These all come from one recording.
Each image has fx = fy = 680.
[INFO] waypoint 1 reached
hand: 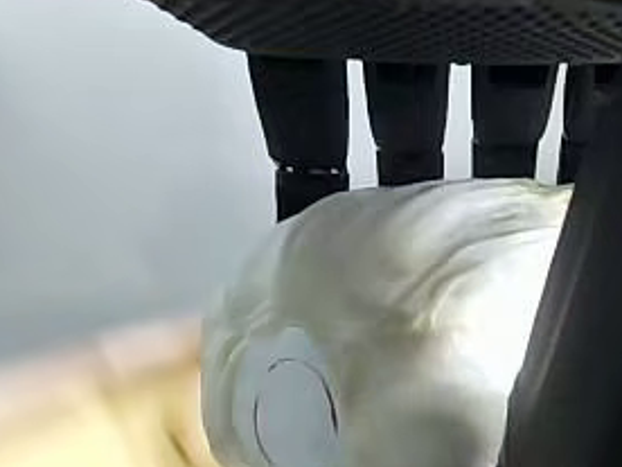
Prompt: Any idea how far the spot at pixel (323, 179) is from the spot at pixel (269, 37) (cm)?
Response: 5.7

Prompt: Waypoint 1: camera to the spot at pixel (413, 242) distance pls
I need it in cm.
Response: 10.0

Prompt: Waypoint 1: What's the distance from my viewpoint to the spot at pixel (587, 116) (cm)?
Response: 12.2

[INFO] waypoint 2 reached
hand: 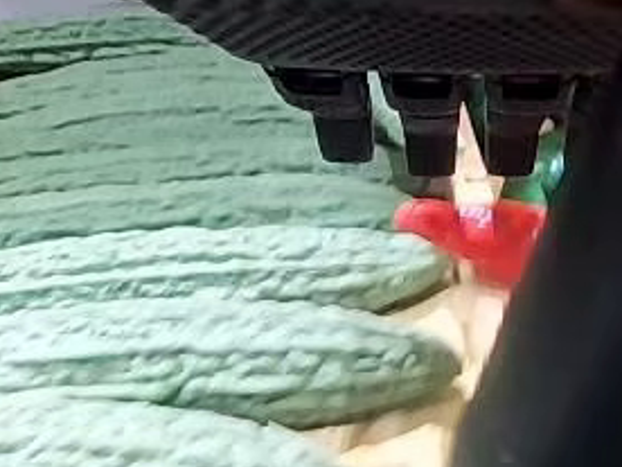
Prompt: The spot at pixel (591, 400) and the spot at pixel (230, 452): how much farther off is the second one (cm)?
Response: 12.4

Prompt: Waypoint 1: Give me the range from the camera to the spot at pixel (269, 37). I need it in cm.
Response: 9.5

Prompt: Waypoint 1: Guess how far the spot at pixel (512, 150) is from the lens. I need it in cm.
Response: 13.4

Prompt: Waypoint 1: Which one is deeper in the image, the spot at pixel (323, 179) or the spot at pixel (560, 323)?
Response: spot at pixel (323, 179)

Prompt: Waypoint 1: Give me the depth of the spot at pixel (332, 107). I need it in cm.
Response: 14.1

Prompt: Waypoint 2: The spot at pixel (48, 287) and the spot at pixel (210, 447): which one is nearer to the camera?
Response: spot at pixel (210, 447)

